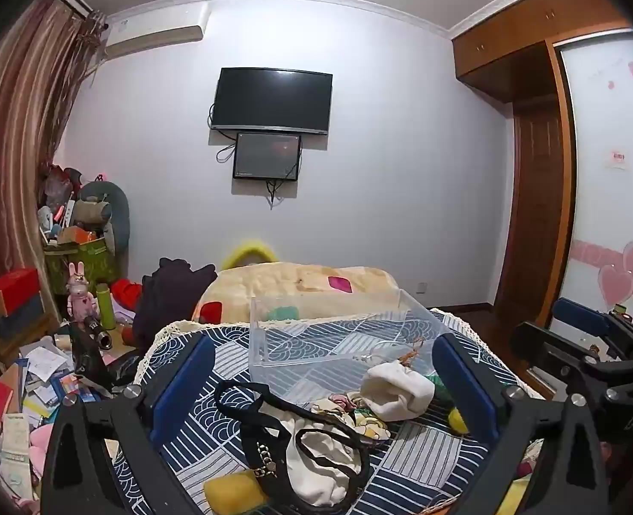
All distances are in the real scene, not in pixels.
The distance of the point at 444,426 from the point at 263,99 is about 169 centimetres.
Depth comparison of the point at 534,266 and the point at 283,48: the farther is the point at 534,266.
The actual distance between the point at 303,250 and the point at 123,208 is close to 125 centimetres.
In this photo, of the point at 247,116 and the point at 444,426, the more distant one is the point at 247,116.
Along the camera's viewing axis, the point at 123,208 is 133 centimetres out.
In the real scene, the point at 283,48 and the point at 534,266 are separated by 247 centimetres, point to point.
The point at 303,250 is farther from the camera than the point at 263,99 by 34 centimetres.
